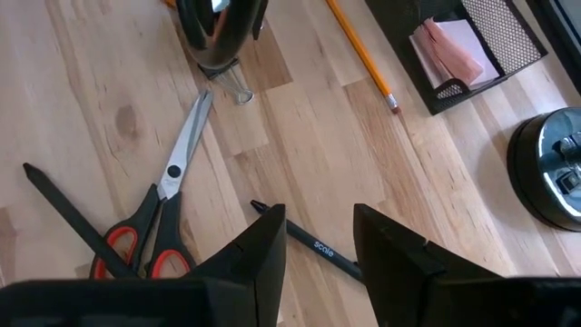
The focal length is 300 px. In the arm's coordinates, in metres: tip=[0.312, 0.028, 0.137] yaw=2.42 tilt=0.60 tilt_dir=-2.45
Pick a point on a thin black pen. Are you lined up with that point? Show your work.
Thin black pen: at (317, 244)
Where the gripper would land if lowered straight down: (289, 225)
Gap right in the picture: about 0.023 m
Gap up in the picture: about -0.016 m
Picture right, in the arm's axes = (cos(yaw), sin(yaw)) = (cos(2.42), sin(2.42)) = (-0.751, 0.661)
Picture up, in the arm's axes = (-sin(yaw), cos(yaw)) = (-0.661, -0.751)
Move = gap right * picture right + gap up * picture up = 0.023 * (-0.751, 0.661) + (-0.016) * (-0.661, -0.751) = (-0.007, 0.027) m
Goal = tip + move = (0.312, 0.028) + (-0.007, 0.027) = (0.305, 0.055) m
Length of the move = sqrt((-0.007)^2 + 0.027^2) = 0.028 m
Lined up (within 0.02 m)? 0.028 >= 0.02, so no
